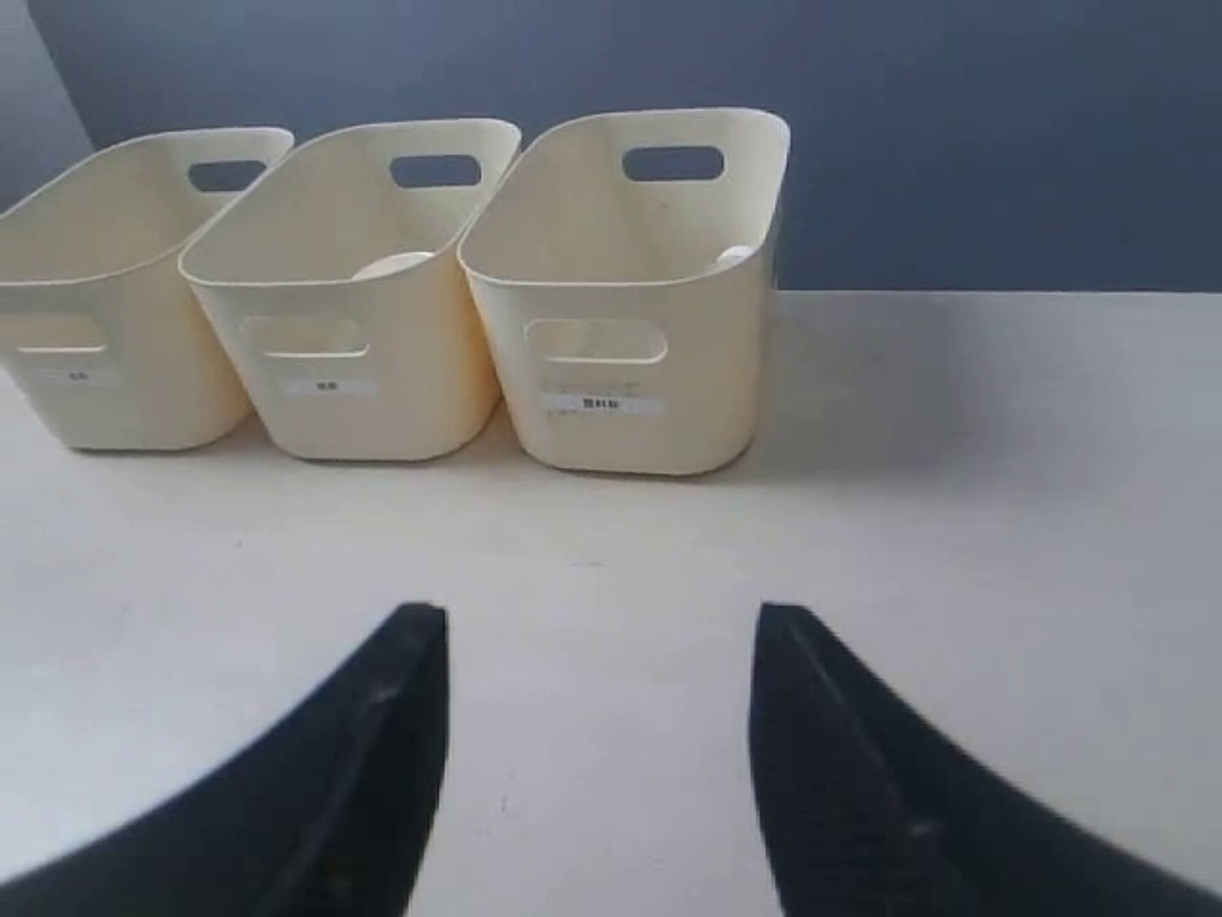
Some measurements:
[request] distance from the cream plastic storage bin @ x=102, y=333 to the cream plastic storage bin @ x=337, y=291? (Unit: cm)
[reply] 17.9
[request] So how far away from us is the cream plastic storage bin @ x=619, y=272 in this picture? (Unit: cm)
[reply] 73.9
